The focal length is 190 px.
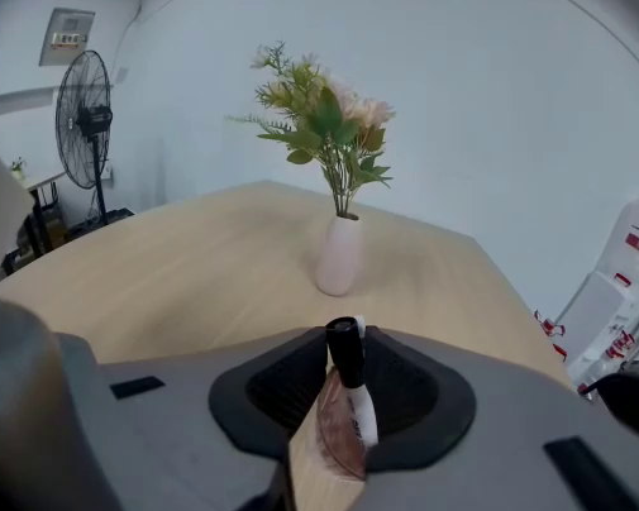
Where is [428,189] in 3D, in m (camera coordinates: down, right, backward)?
(-0.265, 0.439, -0.669)

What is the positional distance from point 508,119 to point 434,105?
0.31 meters

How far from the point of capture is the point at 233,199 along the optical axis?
0.60 meters

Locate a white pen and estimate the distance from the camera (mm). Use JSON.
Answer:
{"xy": [348, 376], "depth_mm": 111}

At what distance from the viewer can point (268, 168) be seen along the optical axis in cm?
89.8

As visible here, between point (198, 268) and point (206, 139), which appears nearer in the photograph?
point (198, 268)

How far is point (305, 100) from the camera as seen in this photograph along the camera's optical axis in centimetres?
16.1

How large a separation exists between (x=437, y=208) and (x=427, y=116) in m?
0.37

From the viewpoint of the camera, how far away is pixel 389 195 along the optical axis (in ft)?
2.44

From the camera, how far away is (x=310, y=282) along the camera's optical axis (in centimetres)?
32.2

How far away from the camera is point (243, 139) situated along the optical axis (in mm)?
873

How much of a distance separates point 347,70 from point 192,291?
0.90 meters

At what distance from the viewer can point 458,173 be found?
592 millimetres

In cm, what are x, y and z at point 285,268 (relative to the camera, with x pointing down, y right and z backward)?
(2.4, -6.1, -34.3)

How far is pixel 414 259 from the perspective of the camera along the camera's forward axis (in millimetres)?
439

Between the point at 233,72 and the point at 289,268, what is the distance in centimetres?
111.3

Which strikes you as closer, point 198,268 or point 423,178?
point 198,268

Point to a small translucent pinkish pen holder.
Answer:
(339, 447)

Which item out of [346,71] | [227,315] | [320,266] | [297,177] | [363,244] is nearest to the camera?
[227,315]
